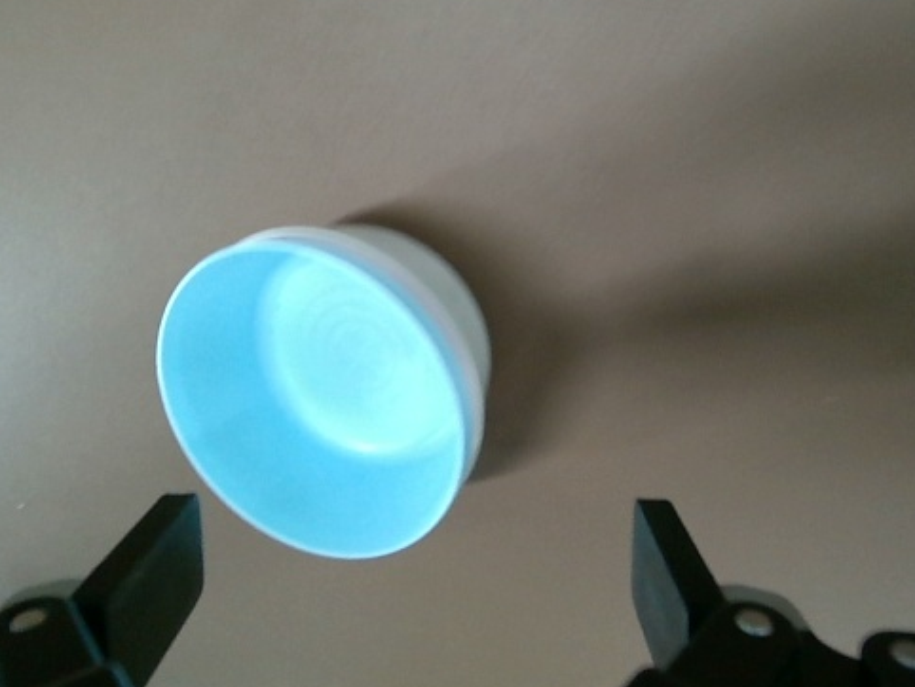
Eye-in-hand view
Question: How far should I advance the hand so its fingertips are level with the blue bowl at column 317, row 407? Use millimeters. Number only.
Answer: 135

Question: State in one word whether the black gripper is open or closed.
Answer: Open

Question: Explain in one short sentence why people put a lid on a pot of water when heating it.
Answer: A lid traps heat and steam, so the water boils sooner.

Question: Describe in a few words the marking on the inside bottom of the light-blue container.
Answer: Faint concentric rings

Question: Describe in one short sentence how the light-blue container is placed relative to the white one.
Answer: The light-blue container is nested inside the white one.

